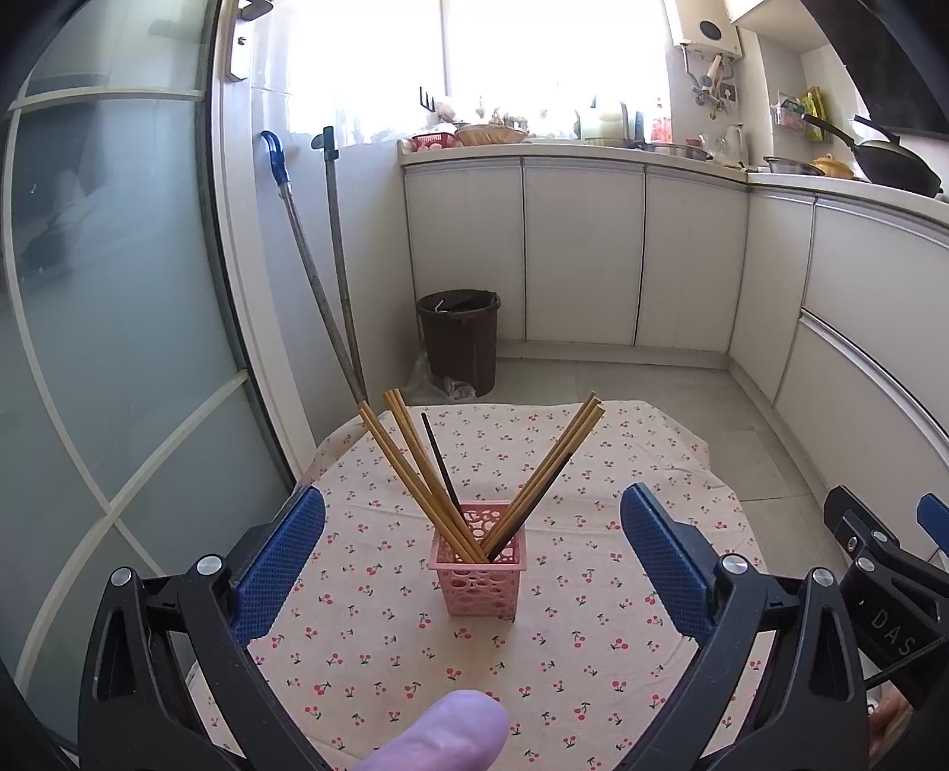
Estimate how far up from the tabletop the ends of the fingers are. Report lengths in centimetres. The tool tip's height over the tabletop is 25.7 centimeters.
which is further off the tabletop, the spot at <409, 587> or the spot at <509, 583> The one that's higher is the spot at <509, 583>.
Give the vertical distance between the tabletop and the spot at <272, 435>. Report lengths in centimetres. Relative to the tabletop, the height of the spot at <272, 435> is 8.0 centimeters.
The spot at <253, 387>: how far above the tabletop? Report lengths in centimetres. Measured up from the tabletop, the spot at <253, 387> is at 15.6 centimeters.
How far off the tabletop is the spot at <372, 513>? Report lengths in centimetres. The spot at <372, 513> is 0.0 centimeters above the tabletop.
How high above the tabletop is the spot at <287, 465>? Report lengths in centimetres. The spot at <287, 465> is 2.4 centimeters above the tabletop.
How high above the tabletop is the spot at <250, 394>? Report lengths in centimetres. Relative to the tabletop, the height of the spot at <250, 394> is 14.9 centimeters.
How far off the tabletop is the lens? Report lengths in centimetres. The camera is 35.4 centimeters above the tabletop.
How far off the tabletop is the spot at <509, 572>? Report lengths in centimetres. Relative to the tabletop, the height of the spot at <509, 572> is 8.8 centimeters.
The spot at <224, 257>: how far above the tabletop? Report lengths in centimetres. Relative to the tabletop, the height of the spot at <224, 257> is 32.7 centimeters.
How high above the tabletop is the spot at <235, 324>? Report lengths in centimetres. Measured up from the tabletop, the spot at <235, 324> is at 24.4 centimeters.
